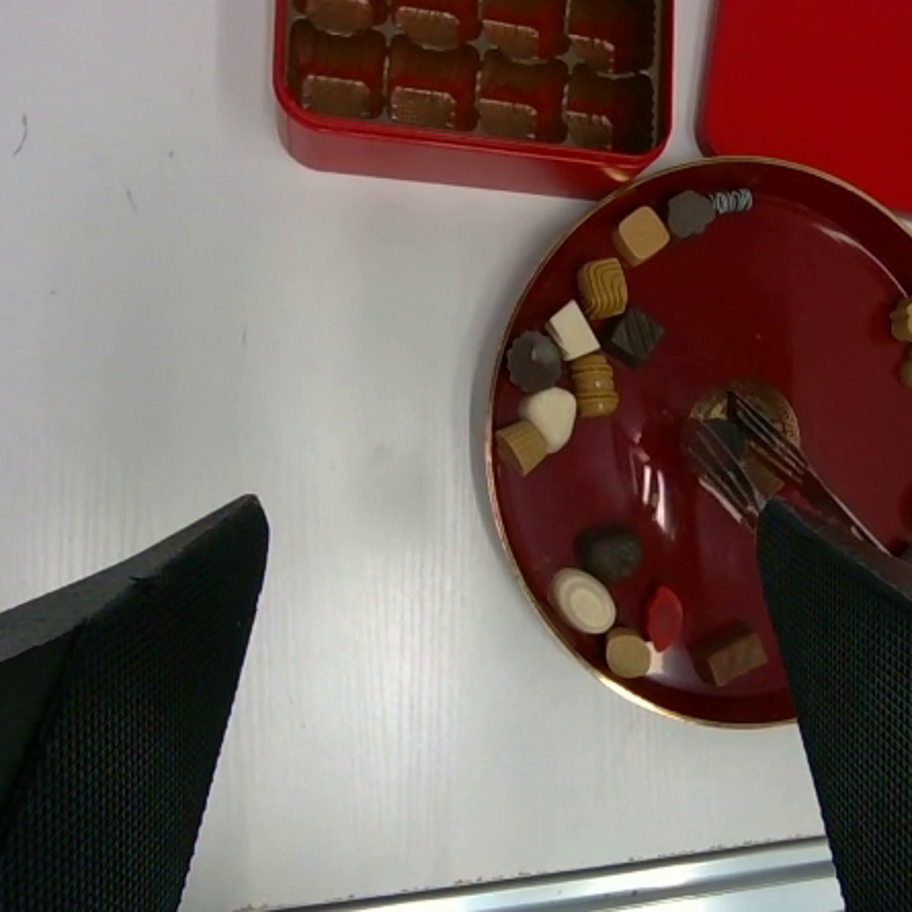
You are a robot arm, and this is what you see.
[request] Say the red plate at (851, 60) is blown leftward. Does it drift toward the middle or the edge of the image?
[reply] the middle
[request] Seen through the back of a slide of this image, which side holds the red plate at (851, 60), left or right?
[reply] left
